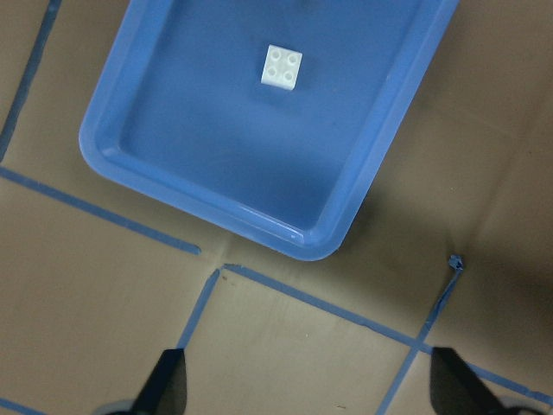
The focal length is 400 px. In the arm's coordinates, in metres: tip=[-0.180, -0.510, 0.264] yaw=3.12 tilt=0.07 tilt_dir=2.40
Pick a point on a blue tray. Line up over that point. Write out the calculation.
Blue tray: pixel (275, 164)
Going straight down, the gripper lands at: (277, 226)
Offset right in the image ≈ 0.000 m
Offset up in the image ≈ 0.064 m
Image right, in the arm's axes = (cos(yaw), sin(yaw)) = (cos(3.12), sin(3.12)) = (-1.000, 0.022)
Image up, in the arm's axes = (-sin(yaw), cos(yaw)) = (-0.022, -1.000)
Move = offset right * image right + offset up * image up = 0.000 * (-1.000, 0.022) + 0.064 * (-0.022, -1.000) = (-0.001, -0.064) m
Goal = tip + move = (-0.180, -0.510) + (-0.001, -0.064) = (-0.181, -0.574) m
Length of the move = sqrt((-0.001)^2 + (-0.064)^2) = 0.064 m
Lined up before moving (within 0.02 m)? 0.064 >= 0.02, so no
